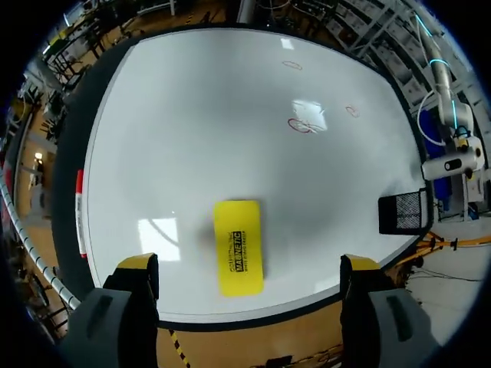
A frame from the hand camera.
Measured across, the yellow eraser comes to 46 mm.
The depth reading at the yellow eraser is 166 mm.
